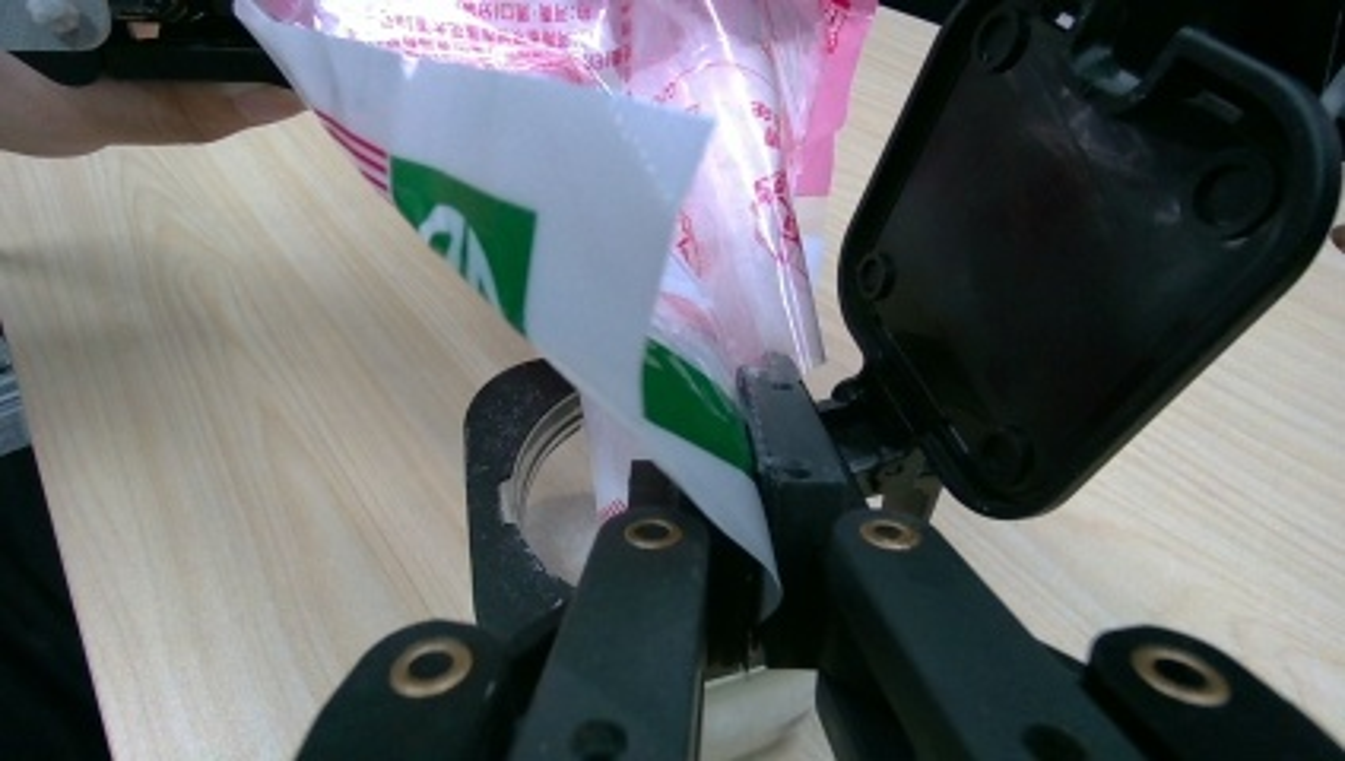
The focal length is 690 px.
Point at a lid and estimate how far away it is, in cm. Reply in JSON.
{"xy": [1089, 223], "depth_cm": 9.8}
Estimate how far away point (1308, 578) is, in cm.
21.0
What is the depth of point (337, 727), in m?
0.050
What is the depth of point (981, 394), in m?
0.119
